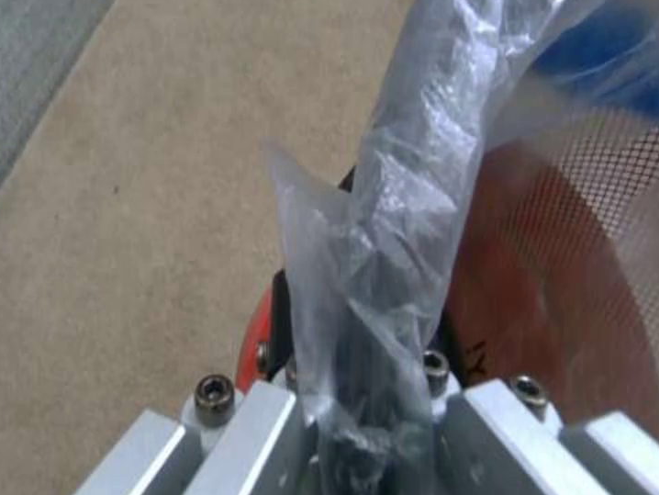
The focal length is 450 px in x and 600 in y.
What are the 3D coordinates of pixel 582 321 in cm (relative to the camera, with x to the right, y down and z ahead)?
(12.1, 2.7, 22.3)

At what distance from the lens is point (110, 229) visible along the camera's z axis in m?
0.561

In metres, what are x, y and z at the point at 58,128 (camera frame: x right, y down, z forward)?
(-0.402, -0.133, 0.637)

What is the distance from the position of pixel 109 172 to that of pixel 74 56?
0.226 meters

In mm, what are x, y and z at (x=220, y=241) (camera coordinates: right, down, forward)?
(-139, -6, 566)

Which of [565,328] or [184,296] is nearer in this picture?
[565,328]

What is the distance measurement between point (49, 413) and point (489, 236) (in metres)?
0.453

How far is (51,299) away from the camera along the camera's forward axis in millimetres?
508

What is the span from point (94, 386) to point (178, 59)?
43.3 centimetres

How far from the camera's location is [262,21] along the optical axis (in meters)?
0.788

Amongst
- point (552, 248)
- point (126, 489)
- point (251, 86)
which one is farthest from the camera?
point (251, 86)

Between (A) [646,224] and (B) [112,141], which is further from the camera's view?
(B) [112,141]

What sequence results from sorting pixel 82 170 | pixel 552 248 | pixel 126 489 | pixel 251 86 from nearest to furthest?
pixel 126 489 < pixel 552 248 < pixel 82 170 < pixel 251 86

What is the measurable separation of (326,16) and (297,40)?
0.076 meters

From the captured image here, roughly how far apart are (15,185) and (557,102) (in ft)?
2.148

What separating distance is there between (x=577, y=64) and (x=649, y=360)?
0.108 metres

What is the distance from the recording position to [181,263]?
1.788 ft

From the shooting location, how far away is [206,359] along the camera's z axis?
0.490 metres

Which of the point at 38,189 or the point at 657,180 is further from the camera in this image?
the point at 38,189

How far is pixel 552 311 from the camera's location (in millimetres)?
231

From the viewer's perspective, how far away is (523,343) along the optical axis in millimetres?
236

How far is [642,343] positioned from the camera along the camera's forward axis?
209mm

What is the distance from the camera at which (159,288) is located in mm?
526
